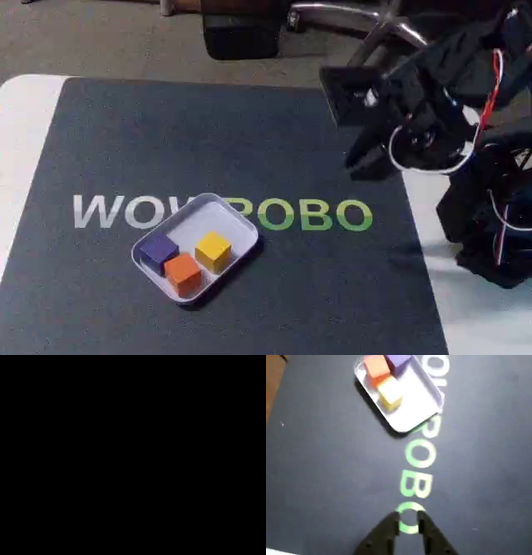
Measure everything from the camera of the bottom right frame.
**Out of point (480, 441) and the dark mat at (328, 480), which one is the farther away?**
Point (480, 441)

**Give the depth of the tray at (426, 409) relative to the camera.**
200 millimeters

**camera to point (436, 465) distance pls**
198 millimeters

**How far off is point (285, 534) from whoever took this picture?**
164 millimeters

**Find the depth of point (422, 380).**
199 millimeters

**Give an estimate of the distance between the tray at (426, 409) and the dark mat at (328, 480).**
158 millimeters

**I want to know how far point (436, 486) is from the camera.**
197 millimeters

